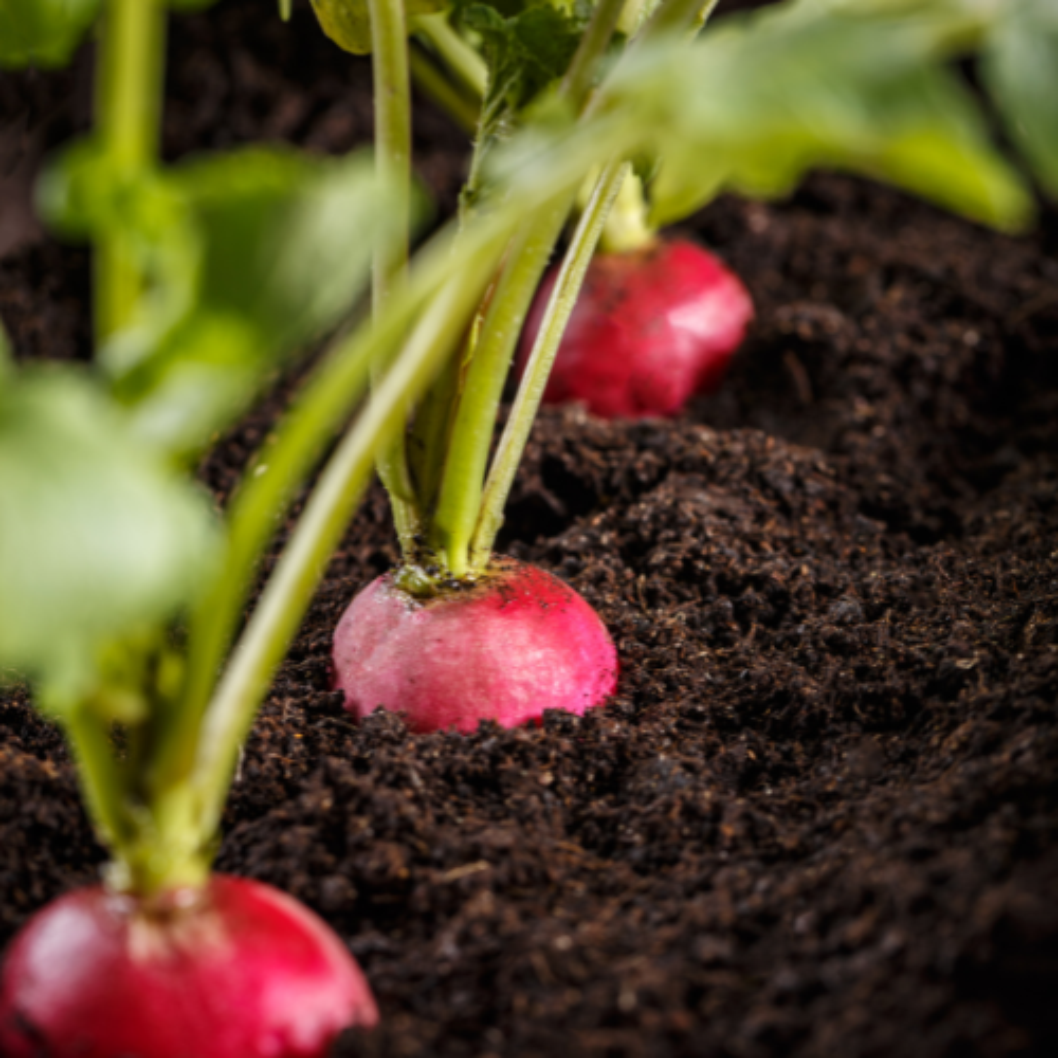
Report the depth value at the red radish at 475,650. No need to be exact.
21 cm or so.
